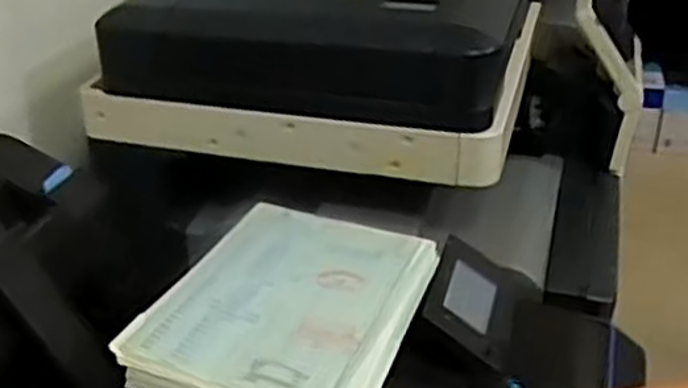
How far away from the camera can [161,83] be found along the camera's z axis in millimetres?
1216

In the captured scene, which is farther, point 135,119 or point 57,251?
point 135,119

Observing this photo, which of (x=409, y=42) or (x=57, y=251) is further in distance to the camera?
(x=409, y=42)

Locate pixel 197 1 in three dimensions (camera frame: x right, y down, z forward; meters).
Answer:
(-0.207, -0.271, 1.182)

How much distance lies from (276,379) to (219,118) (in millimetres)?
557

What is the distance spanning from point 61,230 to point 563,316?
0.587 m

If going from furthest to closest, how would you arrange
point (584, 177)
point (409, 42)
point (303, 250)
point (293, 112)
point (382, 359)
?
point (584, 177), point (293, 112), point (409, 42), point (303, 250), point (382, 359)

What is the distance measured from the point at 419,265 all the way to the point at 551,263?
0.340m

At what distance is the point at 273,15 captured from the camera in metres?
1.159

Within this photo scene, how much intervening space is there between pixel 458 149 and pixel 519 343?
0.297m

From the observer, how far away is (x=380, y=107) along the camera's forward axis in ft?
3.690

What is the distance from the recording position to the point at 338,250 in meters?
0.928

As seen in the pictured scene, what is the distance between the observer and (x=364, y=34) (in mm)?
1096

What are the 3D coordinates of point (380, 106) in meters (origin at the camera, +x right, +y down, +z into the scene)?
(0.047, -0.115, 1.125)

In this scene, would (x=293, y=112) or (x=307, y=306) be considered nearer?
(x=307, y=306)

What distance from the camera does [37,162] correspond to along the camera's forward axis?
1.003 m

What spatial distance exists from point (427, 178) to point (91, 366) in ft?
1.715

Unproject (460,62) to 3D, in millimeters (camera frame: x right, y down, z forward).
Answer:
(144, -164, 1075)

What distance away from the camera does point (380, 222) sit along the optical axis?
130.2cm

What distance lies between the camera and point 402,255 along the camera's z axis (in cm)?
92.2

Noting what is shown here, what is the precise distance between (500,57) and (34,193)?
0.581 m

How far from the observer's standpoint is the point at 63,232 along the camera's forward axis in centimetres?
99.3

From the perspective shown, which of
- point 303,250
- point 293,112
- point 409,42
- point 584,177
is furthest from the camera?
point 584,177
